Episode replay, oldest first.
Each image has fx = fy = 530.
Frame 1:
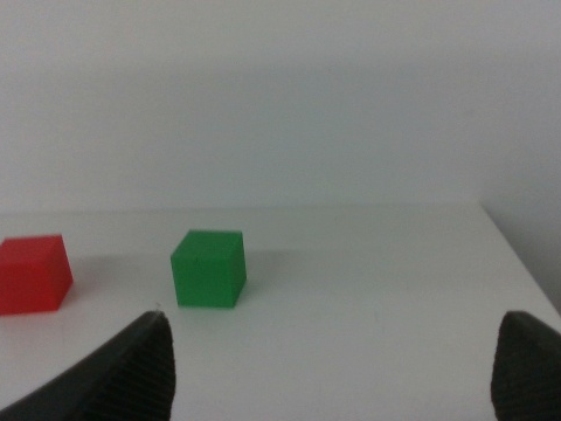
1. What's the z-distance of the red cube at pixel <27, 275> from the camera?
45.8 centimetres
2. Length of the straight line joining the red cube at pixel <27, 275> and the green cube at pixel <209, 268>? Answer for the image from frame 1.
15.5 centimetres
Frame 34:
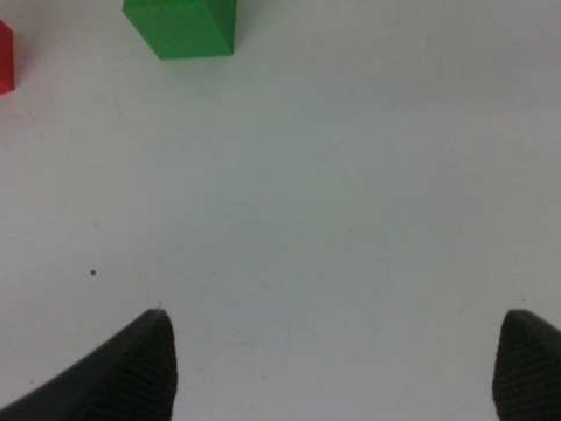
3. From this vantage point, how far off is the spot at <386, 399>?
26.6 centimetres
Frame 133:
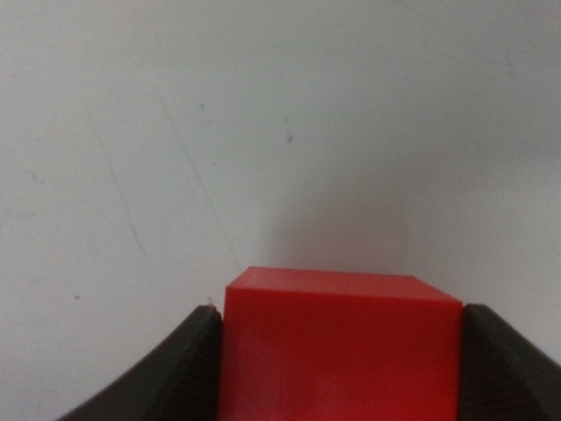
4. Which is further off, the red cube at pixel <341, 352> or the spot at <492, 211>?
The spot at <492, 211>
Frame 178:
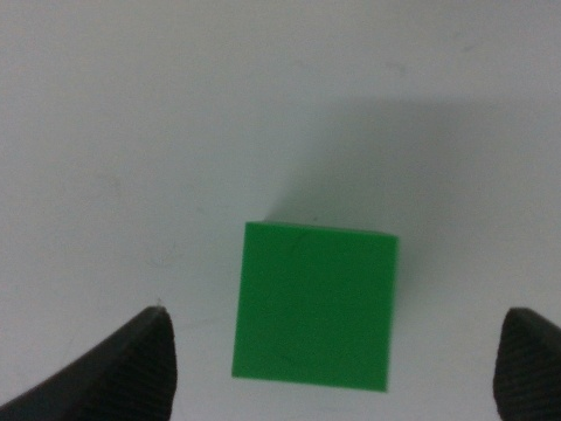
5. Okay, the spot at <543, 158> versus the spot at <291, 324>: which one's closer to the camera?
The spot at <291, 324>
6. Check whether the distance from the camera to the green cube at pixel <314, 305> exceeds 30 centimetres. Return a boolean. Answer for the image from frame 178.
False
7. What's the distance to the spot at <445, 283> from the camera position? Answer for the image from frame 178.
20.9 centimetres
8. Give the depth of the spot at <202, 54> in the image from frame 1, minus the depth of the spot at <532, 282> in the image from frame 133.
41.6 centimetres
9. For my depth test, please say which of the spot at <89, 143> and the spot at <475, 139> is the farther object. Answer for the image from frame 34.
The spot at <89, 143>
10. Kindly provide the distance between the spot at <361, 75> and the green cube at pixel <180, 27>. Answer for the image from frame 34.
11.4 centimetres
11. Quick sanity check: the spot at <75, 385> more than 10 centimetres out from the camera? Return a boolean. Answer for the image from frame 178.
False
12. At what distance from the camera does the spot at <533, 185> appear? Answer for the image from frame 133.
16.2 centimetres
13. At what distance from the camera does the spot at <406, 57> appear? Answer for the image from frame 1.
57.8 centimetres
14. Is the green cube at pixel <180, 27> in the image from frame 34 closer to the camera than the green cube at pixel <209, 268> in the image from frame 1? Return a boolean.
True
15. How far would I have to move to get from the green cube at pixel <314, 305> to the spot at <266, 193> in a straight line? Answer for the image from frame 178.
6.4 centimetres
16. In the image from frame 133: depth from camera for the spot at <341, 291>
11.2 centimetres
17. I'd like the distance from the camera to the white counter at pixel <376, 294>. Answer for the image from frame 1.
47.0 centimetres
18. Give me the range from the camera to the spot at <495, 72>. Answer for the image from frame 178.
21.2 centimetres
